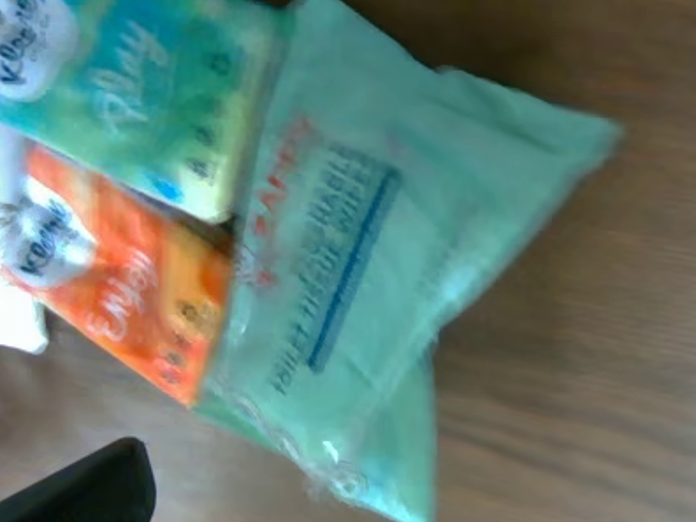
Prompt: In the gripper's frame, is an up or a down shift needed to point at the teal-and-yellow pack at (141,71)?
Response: up

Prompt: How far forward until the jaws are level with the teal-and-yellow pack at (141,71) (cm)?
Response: 7.1 centimeters

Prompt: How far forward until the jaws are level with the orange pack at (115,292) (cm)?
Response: 7.3 centimeters

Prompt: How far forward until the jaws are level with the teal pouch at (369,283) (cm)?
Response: 4.2 centimeters

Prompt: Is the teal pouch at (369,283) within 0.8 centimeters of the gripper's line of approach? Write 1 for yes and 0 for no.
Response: 0

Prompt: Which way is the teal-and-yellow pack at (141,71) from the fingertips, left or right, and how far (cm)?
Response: 7.1 centimeters to the left

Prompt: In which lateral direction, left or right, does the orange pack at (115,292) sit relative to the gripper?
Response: left

